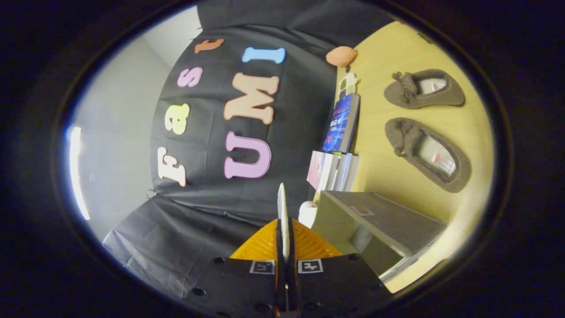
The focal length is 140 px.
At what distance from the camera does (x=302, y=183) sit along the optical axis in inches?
36.19

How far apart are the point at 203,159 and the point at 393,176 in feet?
3.162

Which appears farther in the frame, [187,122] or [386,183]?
[187,122]

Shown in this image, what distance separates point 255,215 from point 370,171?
805 millimetres

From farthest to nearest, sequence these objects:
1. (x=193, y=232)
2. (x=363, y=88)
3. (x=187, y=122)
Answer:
(x=187, y=122)
(x=193, y=232)
(x=363, y=88)

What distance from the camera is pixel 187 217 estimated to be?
2.421 feet

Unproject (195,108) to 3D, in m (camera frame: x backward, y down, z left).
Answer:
(-0.741, -0.416, 0.589)

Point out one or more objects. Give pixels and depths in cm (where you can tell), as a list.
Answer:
- wooden table (388,172): 30.7 cm
- white roll (307,212): 64.1 cm
- thin white panel (281,205)
- blue book (341,124): 49.2 cm
- storage box (397,221)

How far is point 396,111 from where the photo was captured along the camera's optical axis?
274mm

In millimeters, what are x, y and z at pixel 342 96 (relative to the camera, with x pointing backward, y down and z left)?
(-569, -361, -264)

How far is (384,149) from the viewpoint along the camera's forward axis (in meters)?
0.330

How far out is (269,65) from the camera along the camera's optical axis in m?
0.723

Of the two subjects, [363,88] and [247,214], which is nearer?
[363,88]

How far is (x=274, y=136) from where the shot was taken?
2.750 ft

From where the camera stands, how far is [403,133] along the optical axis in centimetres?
24.4

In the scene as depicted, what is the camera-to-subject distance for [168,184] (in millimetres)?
830

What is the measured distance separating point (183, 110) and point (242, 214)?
0.917 metres

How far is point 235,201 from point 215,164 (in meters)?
0.310
